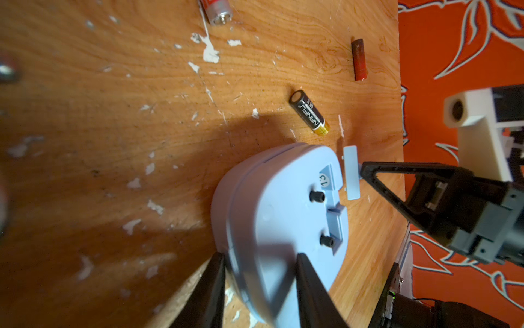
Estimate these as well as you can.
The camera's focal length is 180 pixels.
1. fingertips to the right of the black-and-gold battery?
No
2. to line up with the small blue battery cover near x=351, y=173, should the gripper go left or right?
Right
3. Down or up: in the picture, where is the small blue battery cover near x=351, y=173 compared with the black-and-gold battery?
Down
